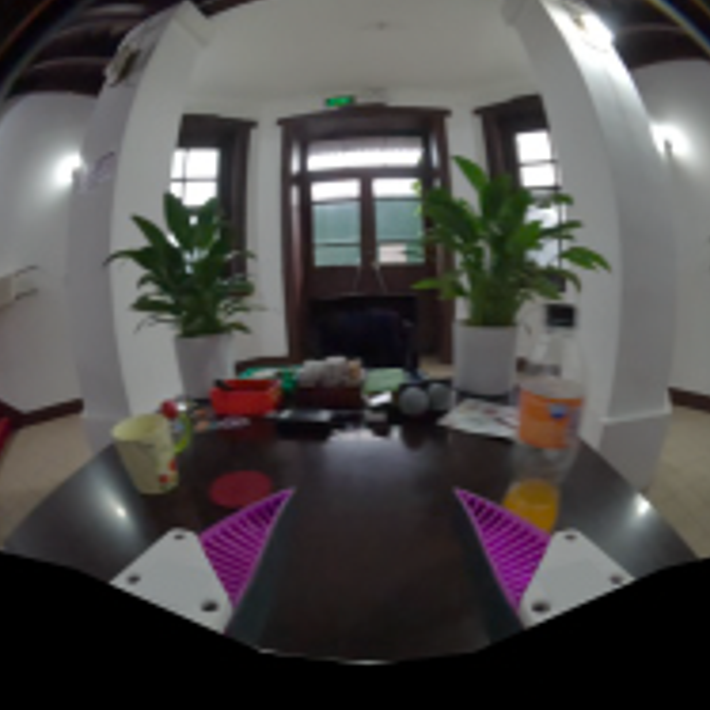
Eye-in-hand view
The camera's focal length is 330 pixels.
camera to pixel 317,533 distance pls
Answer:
Along the camera's viewing axis, pixel 317,533 is 34 cm out.
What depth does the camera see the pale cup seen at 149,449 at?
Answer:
The z-distance from the camera to the pale cup seen at 149,449 is 35 cm.
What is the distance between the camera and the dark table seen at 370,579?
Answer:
The distance between the lens and the dark table seen at 370,579 is 27 cm.
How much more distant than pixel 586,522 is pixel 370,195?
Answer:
Pixel 370,195 is more remote from the camera than pixel 586,522 by 321 cm.
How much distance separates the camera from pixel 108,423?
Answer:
Pixel 108,423 lies at roughly 121 cm from the camera.
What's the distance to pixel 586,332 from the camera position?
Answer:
Relative to the camera, pixel 586,332 sits at a depth of 120 cm.
